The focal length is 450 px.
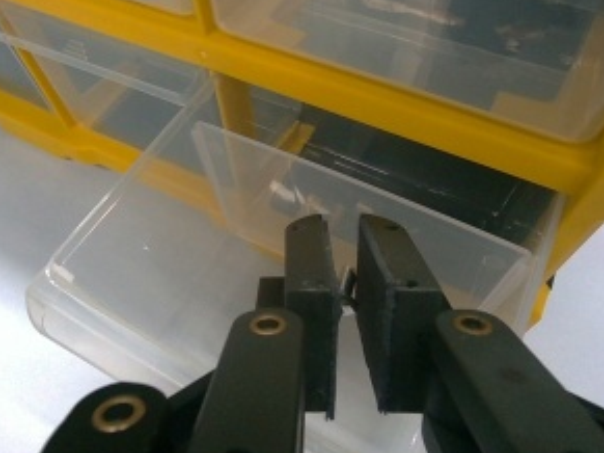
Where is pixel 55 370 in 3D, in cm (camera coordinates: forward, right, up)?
(21.0, -11.7, -6.8)

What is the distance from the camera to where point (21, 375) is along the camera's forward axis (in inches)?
8.28

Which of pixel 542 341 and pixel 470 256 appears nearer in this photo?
pixel 470 256

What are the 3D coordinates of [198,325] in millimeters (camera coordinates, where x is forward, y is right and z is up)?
(216, -50, -47)

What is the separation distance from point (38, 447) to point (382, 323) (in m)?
0.190

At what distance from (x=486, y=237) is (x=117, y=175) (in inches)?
8.73

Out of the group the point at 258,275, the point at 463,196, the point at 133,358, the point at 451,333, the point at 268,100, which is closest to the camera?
the point at 451,333

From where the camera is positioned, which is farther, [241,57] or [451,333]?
[241,57]

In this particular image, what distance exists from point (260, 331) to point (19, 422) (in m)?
0.190

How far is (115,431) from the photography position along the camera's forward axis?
0.053m

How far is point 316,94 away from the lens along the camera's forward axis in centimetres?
14.0

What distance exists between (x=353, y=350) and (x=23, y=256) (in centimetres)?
18.5

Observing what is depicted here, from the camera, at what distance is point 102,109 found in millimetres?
231

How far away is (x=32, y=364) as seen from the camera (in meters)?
0.212

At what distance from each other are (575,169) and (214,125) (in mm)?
116

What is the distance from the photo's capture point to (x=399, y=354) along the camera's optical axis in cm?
7.8

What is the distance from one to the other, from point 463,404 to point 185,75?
0.472 feet

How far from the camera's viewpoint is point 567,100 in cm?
10.8

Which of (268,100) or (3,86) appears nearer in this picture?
(268,100)

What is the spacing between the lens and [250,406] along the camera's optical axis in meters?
0.055

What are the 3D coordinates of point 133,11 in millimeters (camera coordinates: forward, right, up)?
(156, -58, 74)

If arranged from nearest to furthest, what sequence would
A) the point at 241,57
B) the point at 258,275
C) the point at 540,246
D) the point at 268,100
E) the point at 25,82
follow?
the point at 540,246
the point at 241,57
the point at 268,100
the point at 258,275
the point at 25,82

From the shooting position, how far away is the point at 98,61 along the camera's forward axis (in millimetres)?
179
